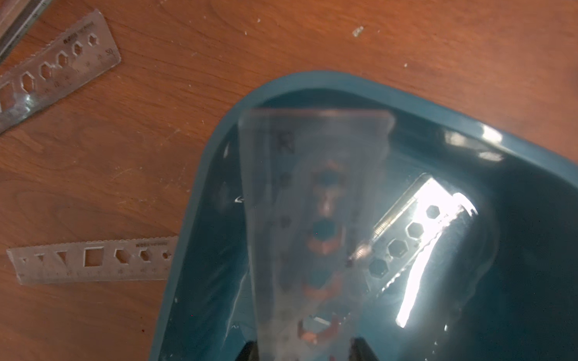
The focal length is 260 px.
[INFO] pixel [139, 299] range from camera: 22.1cm
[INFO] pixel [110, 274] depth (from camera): 22.5cm
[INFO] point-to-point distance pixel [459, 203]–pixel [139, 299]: 24.8cm
